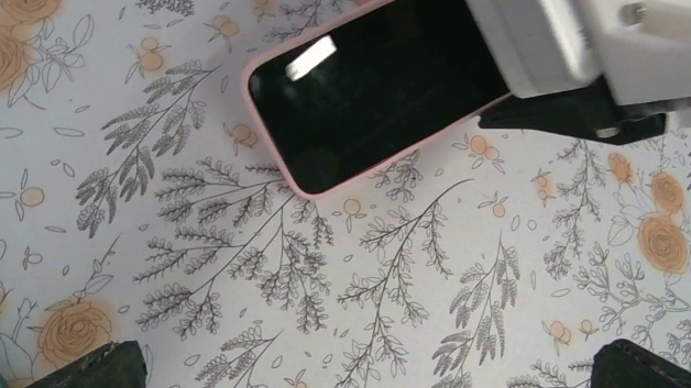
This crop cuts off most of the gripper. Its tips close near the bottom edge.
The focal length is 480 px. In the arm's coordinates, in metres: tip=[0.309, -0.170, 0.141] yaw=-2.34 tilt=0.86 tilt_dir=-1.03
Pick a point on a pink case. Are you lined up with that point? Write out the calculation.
Pink case: at (383, 0)
Spot straight below the gripper: (283, 380)
Offset right in the image ≈ 0.027 m
Offset up in the image ≈ 0.156 m
Image right, in the arm's axes = (cos(yaw), sin(yaw)) = (cos(-2.34), sin(-2.34)) = (-0.696, -0.718)
Image up, in the arm's axes = (-sin(yaw), cos(yaw)) = (0.718, -0.696)
Move = offset right × image right + offset up × image up = 0.027 × (-0.696, -0.718) + 0.156 × (0.718, -0.696) = (0.093, -0.128) m
Goal = tip + move = (0.309, -0.170) + (0.093, -0.128) = (0.402, -0.298) m
Distance to move = √(0.093² + (-0.128)²) = 0.158 m
Lined up (within 0.02 m)? 0.158 ≥ 0.02, so no
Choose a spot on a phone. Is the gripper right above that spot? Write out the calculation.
Phone: at (363, 86)
Spot straight below the gripper: (283, 380)
Offset right in the image ≈ 0.022 m
Offset up in the image ≈ 0.122 m
Image right, in the arm's axes = (cos(yaw), sin(yaw)) = (cos(-2.34), sin(-2.34)) = (-0.696, -0.718)
Image up, in the arm's axes = (-sin(yaw), cos(yaw)) = (0.718, -0.696)
Move = offset right × image right + offset up × image up = 0.022 × (-0.696, -0.718) + 0.122 × (0.718, -0.696) = (0.072, -0.101) m
Goal = tip + move = (0.309, -0.170) + (0.072, -0.101) = (0.381, -0.271) m
Distance to move = √(0.072² + (-0.101)²) = 0.124 m
Lined up (within 0.02 m)? 0.124 ≥ 0.02, so no
